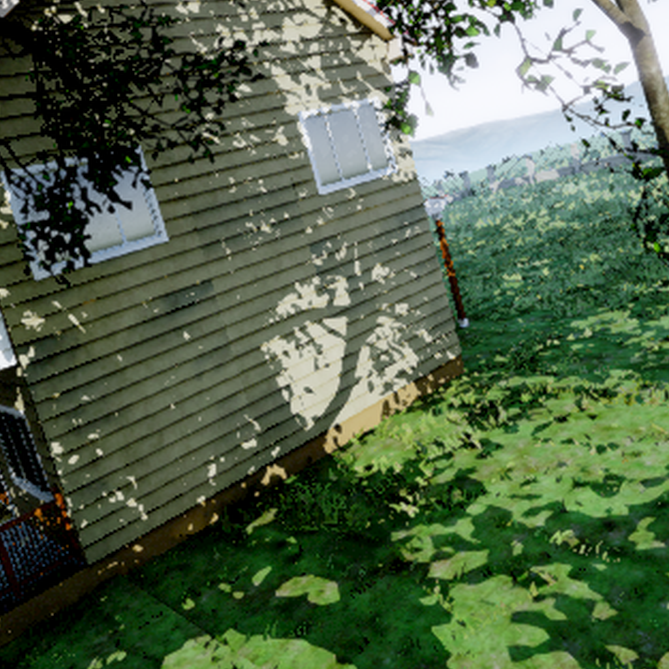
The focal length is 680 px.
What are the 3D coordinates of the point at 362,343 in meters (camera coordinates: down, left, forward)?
(0.12, -0.42, 11.99)

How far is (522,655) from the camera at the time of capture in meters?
6.16

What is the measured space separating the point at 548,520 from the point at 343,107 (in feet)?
24.2

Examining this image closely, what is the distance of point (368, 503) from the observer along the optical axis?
369 inches

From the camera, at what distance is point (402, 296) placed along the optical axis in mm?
12684

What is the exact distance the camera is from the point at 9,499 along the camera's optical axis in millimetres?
10961

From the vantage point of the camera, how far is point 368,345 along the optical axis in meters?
12.1

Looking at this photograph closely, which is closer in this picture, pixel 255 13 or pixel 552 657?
pixel 552 657

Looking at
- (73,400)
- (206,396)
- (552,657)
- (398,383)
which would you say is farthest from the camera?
(398,383)

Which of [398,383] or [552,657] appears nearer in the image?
[552,657]

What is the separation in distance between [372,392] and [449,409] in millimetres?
1322

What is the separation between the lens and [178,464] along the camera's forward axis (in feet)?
31.4

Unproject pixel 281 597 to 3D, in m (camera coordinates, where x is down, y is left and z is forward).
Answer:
(2.91, 0.63, 7.76)

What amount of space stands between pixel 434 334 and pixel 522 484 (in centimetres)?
467

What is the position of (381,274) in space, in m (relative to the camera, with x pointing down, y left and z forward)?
(-1.09, -0.78, 12.33)

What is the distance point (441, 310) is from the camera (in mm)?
13402

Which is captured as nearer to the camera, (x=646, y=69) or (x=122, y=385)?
(x=122, y=385)

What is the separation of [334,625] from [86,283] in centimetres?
510

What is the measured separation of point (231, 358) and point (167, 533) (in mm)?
2643

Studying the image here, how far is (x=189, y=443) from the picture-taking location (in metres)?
9.69

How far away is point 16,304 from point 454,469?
6250mm

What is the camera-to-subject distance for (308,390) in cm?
1117

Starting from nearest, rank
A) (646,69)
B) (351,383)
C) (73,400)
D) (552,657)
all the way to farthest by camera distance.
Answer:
1. (552,657)
2. (73,400)
3. (351,383)
4. (646,69)
